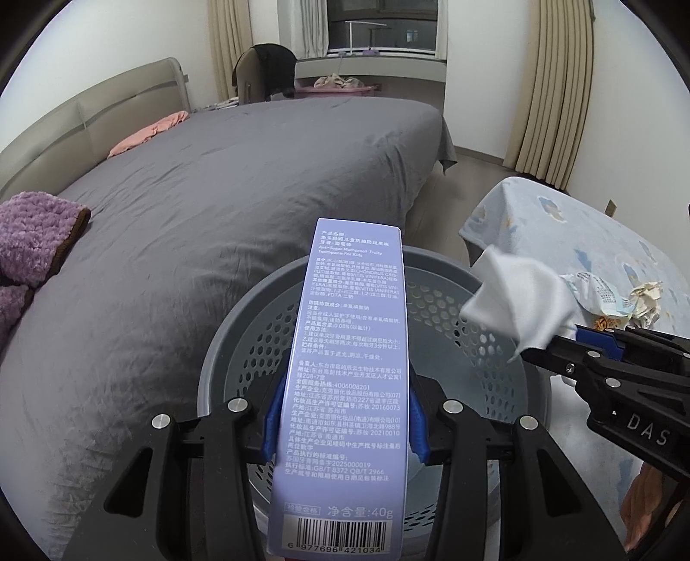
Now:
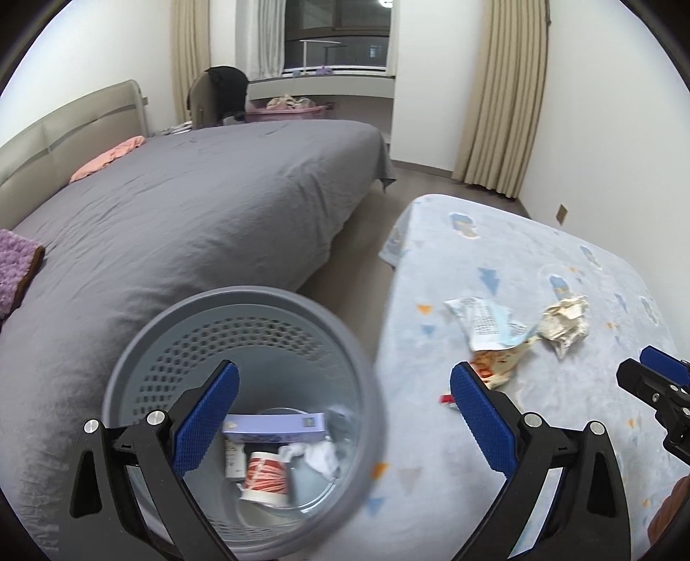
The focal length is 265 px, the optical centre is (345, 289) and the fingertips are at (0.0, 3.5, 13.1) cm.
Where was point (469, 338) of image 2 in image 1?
[587, 307]
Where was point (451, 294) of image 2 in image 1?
[561, 269]
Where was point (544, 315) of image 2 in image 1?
[631, 295]
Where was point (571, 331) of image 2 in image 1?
[651, 311]
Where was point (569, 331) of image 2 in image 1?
[650, 311]
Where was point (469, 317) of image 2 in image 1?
[587, 289]
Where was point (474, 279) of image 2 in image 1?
[574, 259]
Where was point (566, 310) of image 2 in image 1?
[649, 291]
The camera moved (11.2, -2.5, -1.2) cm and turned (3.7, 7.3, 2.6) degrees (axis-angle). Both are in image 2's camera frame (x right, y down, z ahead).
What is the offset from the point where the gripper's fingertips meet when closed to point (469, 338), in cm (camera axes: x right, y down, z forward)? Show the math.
Same point in image 1: (587, 307)
Lens distortion: too large to triangulate
Depth ≈ 24.5 cm
Right of the camera ≈ 12.5 cm
Down from the camera ≈ 5.0 cm
Offset = (right, down, depth) - fingertips = (12.5, 5.0, 24.5) - (0.0, 3.5, 13.1) = (12.5, 1.5, 11.4) cm
If I closed now, would that point be between the fingertips? no
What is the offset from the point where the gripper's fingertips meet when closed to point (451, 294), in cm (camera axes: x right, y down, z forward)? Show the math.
Same point in image 1: (561, 269)
Lens distortion: too large to triangulate
Depth ≈ 30.4 cm
Right of the camera ≈ 12.8 cm
Down from the camera ≈ 0.6 cm
Offset = (right, down, depth) - fingertips = (12.8, 0.6, 30.4) - (0.0, 3.5, 13.1) = (12.8, -2.9, 17.3) cm
If I closed now, would that point be between the fingertips? no
